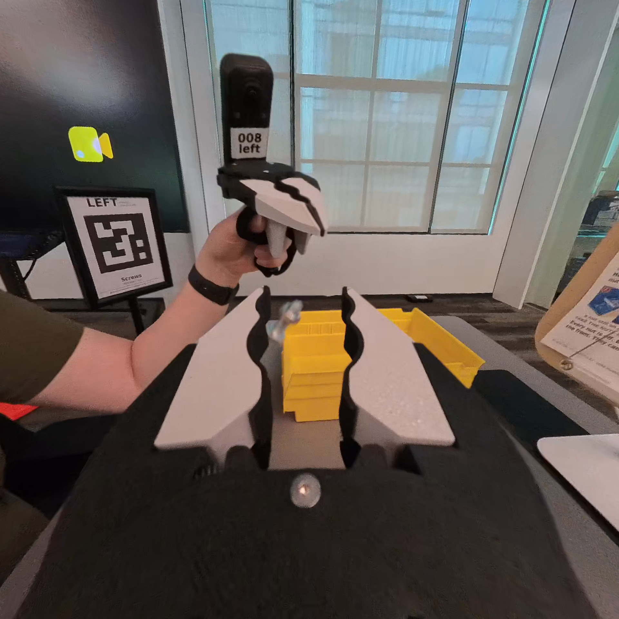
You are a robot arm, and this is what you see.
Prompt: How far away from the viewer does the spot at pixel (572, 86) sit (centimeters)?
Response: 231.7

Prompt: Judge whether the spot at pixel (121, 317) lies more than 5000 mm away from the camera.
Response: no

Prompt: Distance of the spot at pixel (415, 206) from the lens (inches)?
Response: 113.4

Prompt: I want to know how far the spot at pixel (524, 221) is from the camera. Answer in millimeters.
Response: 2803

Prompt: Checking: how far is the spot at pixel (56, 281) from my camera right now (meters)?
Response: 2.601

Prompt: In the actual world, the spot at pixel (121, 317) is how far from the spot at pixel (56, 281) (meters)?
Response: 0.807

